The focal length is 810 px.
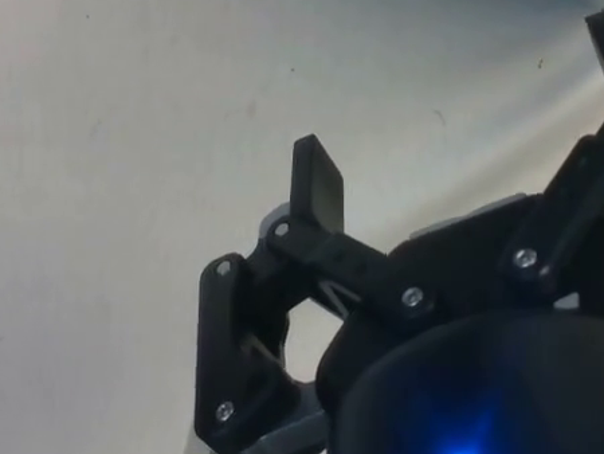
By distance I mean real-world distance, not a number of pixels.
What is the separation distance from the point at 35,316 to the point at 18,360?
0.038 metres

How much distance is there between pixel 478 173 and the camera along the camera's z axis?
1.896ft

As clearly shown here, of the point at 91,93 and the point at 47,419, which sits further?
the point at 47,419

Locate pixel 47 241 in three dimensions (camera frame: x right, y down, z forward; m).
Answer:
(-0.169, 0.009, 0.558)

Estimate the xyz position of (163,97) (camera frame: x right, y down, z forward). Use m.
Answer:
(-0.089, -0.083, 0.527)

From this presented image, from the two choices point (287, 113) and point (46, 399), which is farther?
point (46, 399)

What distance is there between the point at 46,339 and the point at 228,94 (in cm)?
21.9

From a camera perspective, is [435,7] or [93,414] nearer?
[435,7]

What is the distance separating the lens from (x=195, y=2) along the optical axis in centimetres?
50.4

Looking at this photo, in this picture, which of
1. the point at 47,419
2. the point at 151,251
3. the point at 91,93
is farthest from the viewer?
the point at 47,419

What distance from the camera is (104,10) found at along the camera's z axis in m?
0.500

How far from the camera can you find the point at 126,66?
1.692 ft

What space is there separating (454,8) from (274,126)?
0.462 ft

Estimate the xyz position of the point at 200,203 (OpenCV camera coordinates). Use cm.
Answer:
(-6.9, -1.6, 56.1)

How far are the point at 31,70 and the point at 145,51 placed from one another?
2.72 inches

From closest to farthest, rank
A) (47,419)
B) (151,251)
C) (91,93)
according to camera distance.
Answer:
(91,93) → (151,251) → (47,419)

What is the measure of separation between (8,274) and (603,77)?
1.405 ft

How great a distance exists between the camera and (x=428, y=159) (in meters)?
0.569

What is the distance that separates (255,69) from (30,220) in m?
0.179

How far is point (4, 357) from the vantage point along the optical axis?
592 mm

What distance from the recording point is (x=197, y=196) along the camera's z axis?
21.99 inches

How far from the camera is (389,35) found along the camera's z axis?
527 millimetres

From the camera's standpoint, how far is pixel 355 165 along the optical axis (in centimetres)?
56.3
